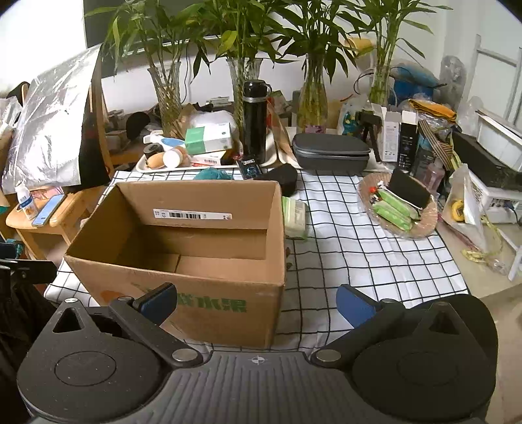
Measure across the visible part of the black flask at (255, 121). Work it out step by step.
Actual size ≈ 6.0 cm
Opposite edges: (243, 121), (266, 122)
Apparent size = √((266 − 243)² + (122 − 121)²) = 23 px
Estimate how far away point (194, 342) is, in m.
0.32
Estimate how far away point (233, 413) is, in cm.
3.7
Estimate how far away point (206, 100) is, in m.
1.19
